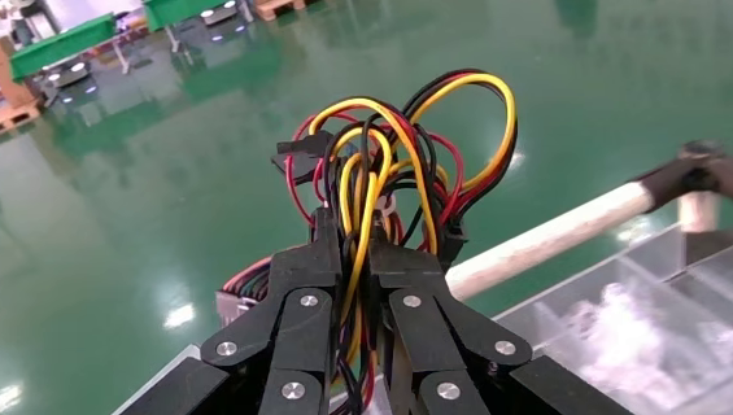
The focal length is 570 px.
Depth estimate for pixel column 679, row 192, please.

Pixel column 679, row 192 lies at roughly 19.5 inches from the camera.

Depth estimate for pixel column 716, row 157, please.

Pixel column 716, row 157 lies at roughly 19.2 inches from the camera.

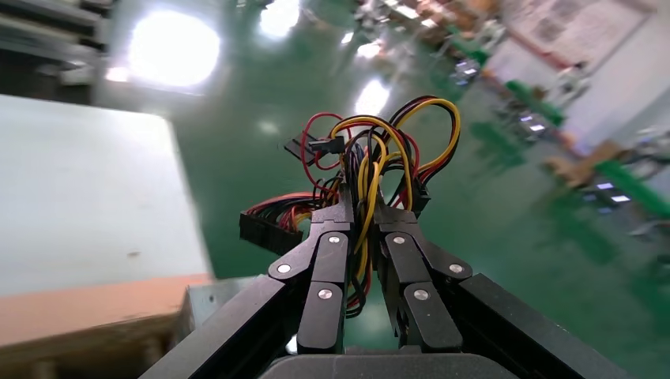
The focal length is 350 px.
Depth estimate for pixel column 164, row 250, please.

Pixel column 164, row 250 lies at roughly 29.3 inches from the camera.

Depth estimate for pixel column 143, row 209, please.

Pixel column 143, row 209 lies at roughly 31.2 inches from the camera.

